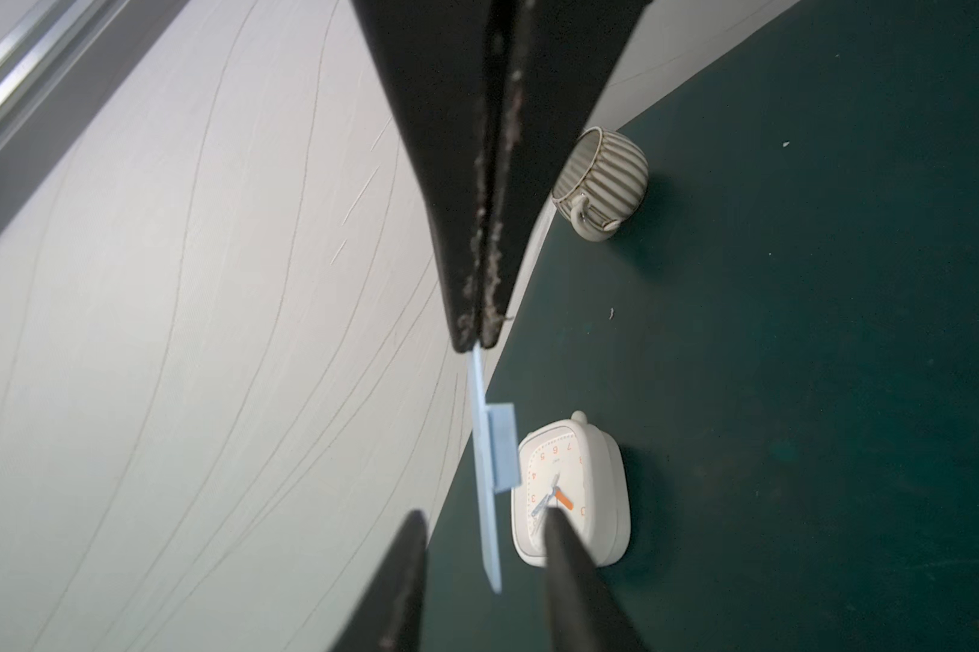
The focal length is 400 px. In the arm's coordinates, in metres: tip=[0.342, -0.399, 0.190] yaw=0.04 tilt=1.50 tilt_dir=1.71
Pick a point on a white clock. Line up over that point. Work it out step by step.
White clock: pixel (569, 457)
Spot straight below the gripper: below the image
Offset right in the image ≈ -0.089 m
Offset up in the image ≈ 0.132 m
Image right, in the arm's axes = (cos(yaw), sin(yaw)) = (cos(0.04), sin(0.04)) = (0.999, 0.040)
Image up, in the arm's axes = (-sin(yaw), cos(yaw)) = (-0.040, 0.999)
Move = offset right · image right + offset up · image up = -0.089 · (0.999, 0.040) + 0.132 · (-0.040, 0.999) = (-0.094, 0.128) m
New position = tip + move = (0.342, -0.399) + (-0.094, 0.128) = (0.248, -0.271) m
Length of the move = √((-0.094)² + 0.128²) = 0.159 m
Lined up before the move (within 0.02 m)? 0.159 ≥ 0.02, so no
